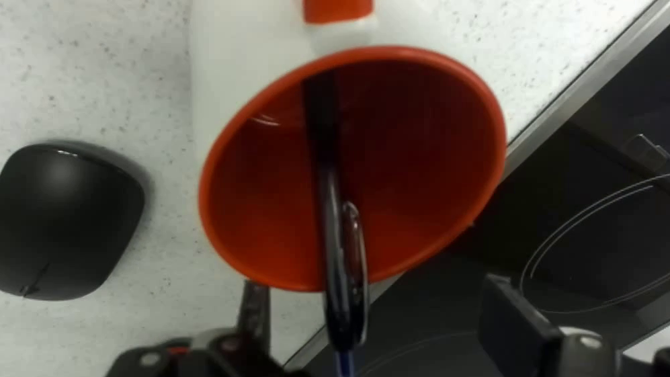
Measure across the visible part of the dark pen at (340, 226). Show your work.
True size ≈ 1.4 cm
Opposite edges: (318, 229), (361, 225)
Apparent size = √((361 - 318)² + (229 - 225)²) = 43 px
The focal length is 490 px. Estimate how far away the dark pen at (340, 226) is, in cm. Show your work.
Depth = focal length × true size / apparent size = 490 × 1.4 / 43 = 16.0 cm
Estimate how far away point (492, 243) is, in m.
0.313
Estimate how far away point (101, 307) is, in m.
0.308
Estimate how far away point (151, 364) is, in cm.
11.0
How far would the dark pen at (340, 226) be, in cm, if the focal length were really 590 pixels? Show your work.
Depth = focal length × true size / apparent size = 590 × 1.4 / 43 = 19.2 cm
